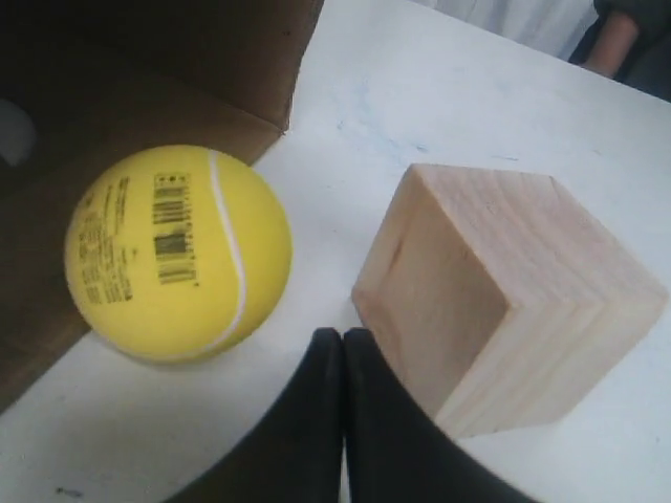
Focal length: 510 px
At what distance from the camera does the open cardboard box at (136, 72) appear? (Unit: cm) The depth is 28.6 cm.
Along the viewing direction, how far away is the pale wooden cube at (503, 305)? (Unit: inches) About 4.9 in.
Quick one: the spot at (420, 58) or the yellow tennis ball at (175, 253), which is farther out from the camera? That's the spot at (420, 58).
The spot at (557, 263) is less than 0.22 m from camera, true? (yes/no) Yes
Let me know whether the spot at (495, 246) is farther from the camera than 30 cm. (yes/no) No
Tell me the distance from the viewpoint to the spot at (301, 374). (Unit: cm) Its depth is about 9.3 cm.
